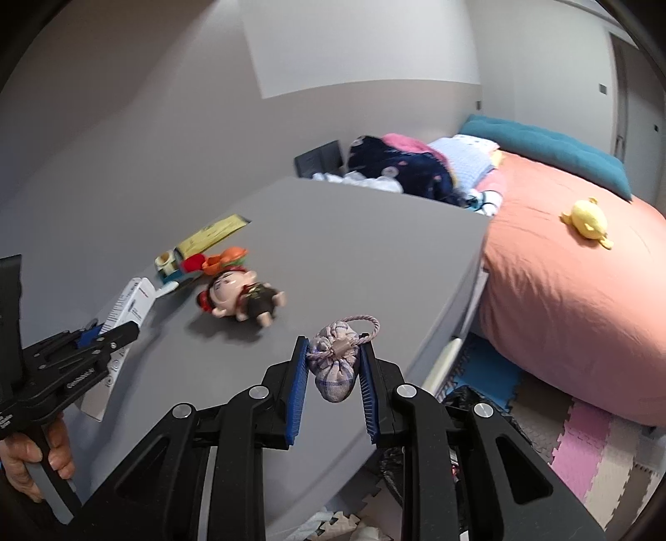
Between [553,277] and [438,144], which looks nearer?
[553,277]

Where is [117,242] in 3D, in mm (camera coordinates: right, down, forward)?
(-422, -74, 364)

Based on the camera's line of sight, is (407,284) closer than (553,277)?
Yes

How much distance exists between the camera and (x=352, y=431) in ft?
0.569

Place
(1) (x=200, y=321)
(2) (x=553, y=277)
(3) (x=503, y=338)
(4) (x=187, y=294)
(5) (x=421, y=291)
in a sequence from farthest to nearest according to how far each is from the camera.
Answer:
(3) (x=503, y=338) > (2) (x=553, y=277) > (4) (x=187, y=294) > (1) (x=200, y=321) > (5) (x=421, y=291)

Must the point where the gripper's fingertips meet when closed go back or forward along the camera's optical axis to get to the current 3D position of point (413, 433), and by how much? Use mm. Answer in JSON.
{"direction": "back", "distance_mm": 71}

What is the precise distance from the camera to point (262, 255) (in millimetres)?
368

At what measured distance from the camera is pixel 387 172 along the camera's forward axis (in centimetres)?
60.5

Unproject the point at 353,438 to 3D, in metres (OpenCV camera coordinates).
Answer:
(0.015, 0.121, 0.169)

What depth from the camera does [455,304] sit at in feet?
0.907

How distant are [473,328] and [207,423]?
0.981 meters

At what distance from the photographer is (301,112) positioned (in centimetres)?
57.1

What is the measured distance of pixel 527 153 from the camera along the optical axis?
1205 millimetres

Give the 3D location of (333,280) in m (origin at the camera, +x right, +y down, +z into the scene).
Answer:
(0.000, 0.001, 0.301)

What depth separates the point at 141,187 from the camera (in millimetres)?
367

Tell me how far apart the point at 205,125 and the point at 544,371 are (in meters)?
1.256

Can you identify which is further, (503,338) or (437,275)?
(503,338)

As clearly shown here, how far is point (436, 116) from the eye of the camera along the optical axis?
3.728 ft

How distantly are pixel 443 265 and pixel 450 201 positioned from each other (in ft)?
1.337

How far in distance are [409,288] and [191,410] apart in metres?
0.245

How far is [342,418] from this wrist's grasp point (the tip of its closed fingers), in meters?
0.091

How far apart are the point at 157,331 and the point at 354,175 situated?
601 millimetres

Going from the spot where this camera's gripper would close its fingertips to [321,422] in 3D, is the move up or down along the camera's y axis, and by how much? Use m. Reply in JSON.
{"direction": "down", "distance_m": 0.077}

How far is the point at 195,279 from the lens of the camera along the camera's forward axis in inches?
14.14

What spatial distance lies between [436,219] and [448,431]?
34.7 centimetres

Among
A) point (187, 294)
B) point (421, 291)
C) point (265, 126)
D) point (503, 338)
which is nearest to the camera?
point (421, 291)

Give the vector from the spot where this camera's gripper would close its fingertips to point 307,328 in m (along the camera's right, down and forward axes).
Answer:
(-0.028, 0.012, 0.128)
